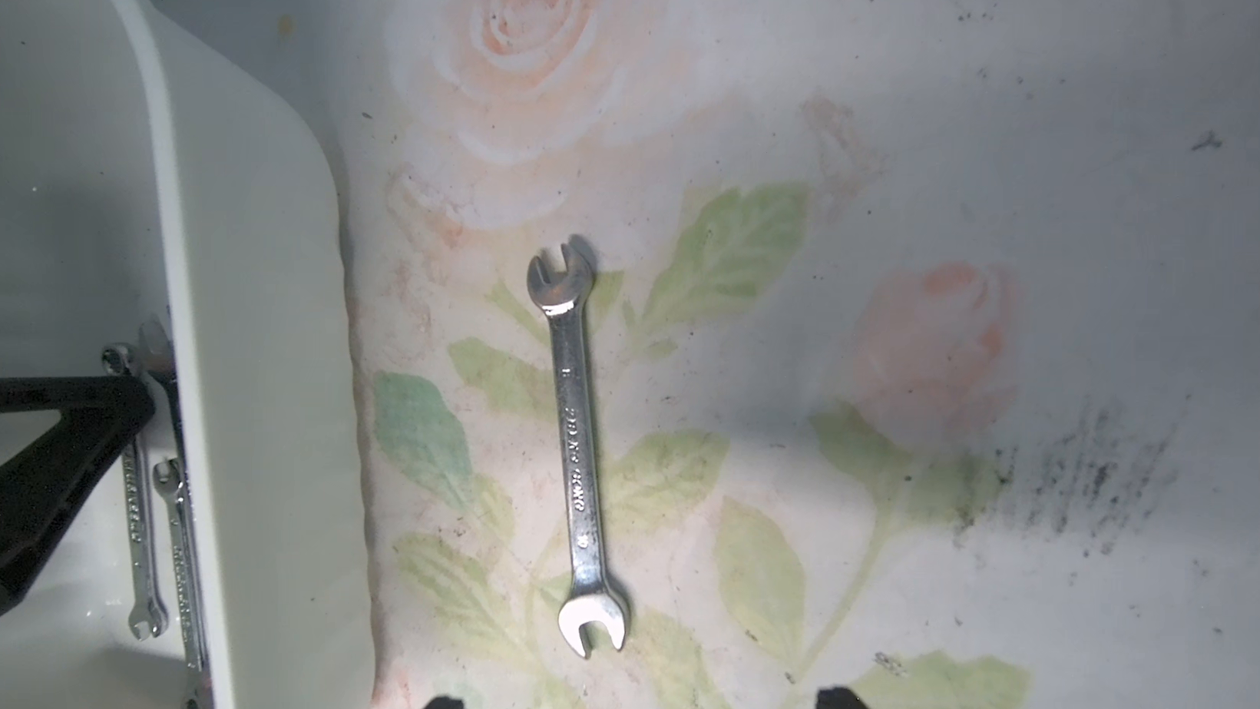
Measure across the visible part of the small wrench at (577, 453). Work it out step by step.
True size ≈ 10.4 cm
Endpoints: (561, 276), (593, 622)
Size in pixels = √((593 − 561)² + (622 − 276)²) = 347 px
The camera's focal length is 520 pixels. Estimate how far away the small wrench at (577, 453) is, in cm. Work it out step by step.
Distance from the camera = focal length × true size ÷ size in pixels = 520 × 10.4 ÷ 347 = 15.6 cm
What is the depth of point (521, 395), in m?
0.171
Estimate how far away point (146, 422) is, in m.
0.197
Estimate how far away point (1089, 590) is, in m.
0.140
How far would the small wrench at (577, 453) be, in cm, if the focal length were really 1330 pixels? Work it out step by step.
Distance from the camera = focal length × true size ÷ size in pixels = 1330 × 10.4 ÷ 347 = 39.9 cm
